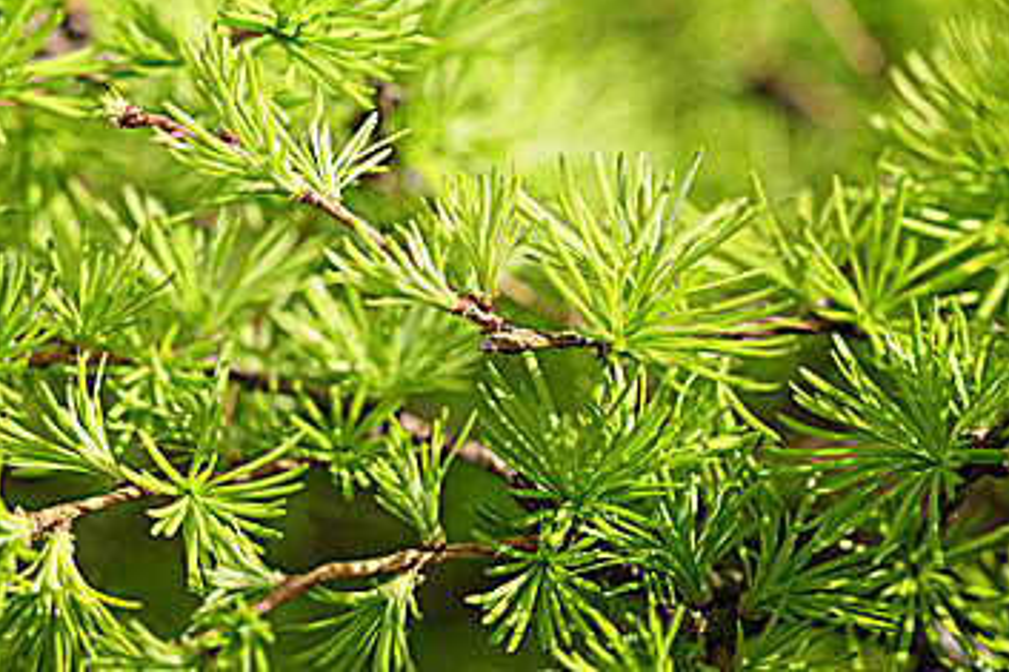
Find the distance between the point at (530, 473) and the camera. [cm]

31.1

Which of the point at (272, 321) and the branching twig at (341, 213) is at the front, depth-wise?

branching twig at (341, 213)

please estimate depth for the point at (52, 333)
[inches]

12.2

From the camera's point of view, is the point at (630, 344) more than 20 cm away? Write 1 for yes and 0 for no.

1

